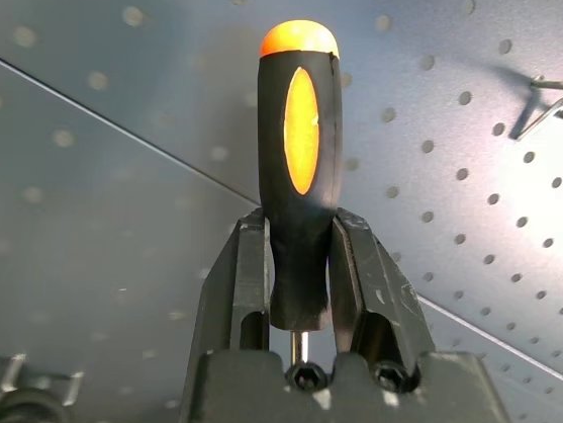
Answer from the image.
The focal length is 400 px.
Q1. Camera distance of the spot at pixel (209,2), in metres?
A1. 0.131 m

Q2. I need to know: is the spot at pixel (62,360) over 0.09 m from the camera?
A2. yes

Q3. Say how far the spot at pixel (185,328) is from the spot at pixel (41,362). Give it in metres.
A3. 0.063 m

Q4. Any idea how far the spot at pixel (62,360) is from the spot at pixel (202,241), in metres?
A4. 0.084 m

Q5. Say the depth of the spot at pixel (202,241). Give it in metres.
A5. 0.166 m

